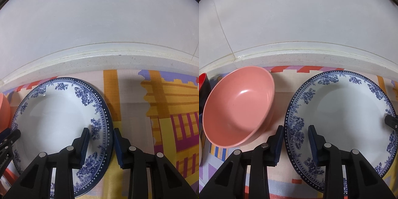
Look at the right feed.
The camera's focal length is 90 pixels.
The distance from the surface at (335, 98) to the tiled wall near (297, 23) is 15 cm.
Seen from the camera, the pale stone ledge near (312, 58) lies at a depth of 17 cm.
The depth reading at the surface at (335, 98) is 15 cm.
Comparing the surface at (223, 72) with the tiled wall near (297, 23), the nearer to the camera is the tiled wall near (297, 23).
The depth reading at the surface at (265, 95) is 14 cm.
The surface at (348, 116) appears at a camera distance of 13 cm.
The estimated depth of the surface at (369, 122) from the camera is 12 cm.
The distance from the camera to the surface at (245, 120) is 13 cm.
